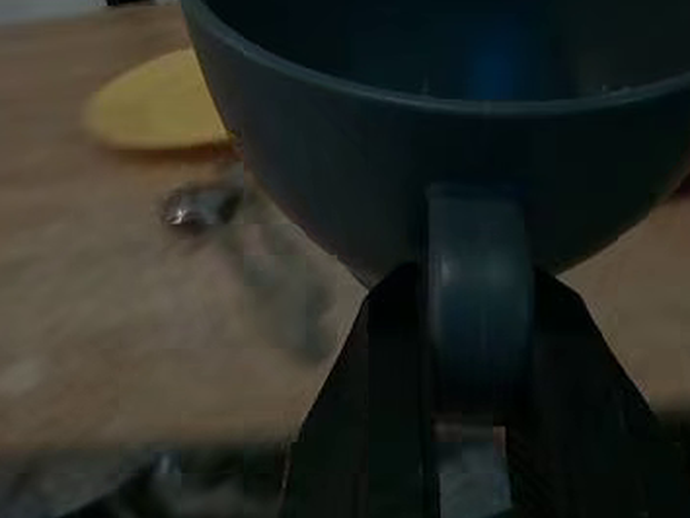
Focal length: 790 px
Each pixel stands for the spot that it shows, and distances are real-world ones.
how far between the spot at pixel [388, 503] and the spot at pixel [605, 232]
=> 6.0cm
When you look at this photo, can you tell me which of the two, the spot at pixel [509, 125] or the spot at pixel [505, 61], is positioned farther away from the camera that took it?
=> the spot at pixel [505, 61]
How far are the spot at pixel [509, 125] and the spot at pixel [217, 217] from each other?
=> 33.8cm
Which is closer to where the photo was taken from, the spot at pixel [388, 503] or the spot at pixel [182, 201]?
=> the spot at pixel [388, 503]
What's the depth to the spot at pixel [605, 232]?
=> 11.1cm
I want to know how far the spot at pixel [560, 67] is from the camera.
=> 16.3cm
How far away from the viewer does the spot at pixel [217, 217] sit?
=> 41.5cm
